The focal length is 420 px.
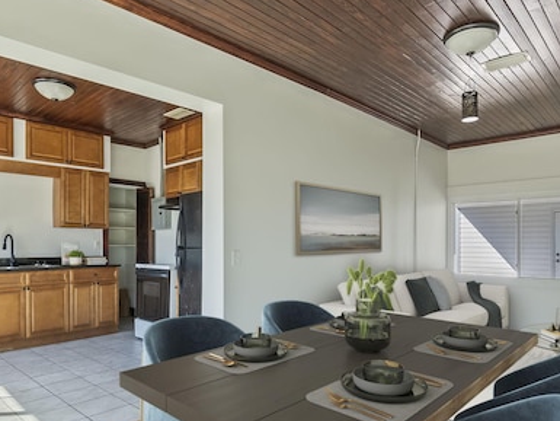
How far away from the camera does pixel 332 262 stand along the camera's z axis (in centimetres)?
417

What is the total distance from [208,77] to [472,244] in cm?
467

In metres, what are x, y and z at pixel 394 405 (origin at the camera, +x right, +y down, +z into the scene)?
(0.30, 0.52, 1.08)

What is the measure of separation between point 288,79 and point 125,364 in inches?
118

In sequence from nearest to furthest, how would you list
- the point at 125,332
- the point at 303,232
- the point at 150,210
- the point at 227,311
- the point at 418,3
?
1. the point at 418,3
2. the point at 227,311
3. the point at 303,232
4. the point at 125,332
5. the point at 150,210

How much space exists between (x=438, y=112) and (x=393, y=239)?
154 centimetres

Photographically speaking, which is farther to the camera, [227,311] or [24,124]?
[24,124]

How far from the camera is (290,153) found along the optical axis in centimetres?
370

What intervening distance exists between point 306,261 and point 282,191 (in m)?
0.70

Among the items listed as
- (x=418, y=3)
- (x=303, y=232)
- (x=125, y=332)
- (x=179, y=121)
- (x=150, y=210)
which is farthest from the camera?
(x=150, y=210)

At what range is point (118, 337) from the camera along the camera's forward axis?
16.6 ft

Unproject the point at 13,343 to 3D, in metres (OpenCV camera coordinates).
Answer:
(-2.85, 1.43, 4.48)

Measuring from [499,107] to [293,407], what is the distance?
4.48 m

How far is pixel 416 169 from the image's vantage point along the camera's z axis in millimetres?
5577

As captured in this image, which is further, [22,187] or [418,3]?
[22,187]

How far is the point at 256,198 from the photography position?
3374 millimetres

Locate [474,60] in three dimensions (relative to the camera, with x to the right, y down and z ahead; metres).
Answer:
(1.55, -1.18, 3.38)

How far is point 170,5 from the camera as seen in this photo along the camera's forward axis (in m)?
2.58

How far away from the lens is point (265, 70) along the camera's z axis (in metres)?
3.44

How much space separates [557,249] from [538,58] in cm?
292

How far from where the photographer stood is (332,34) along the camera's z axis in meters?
2.93

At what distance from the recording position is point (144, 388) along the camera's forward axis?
49.7 inches

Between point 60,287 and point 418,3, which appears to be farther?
point 60,287
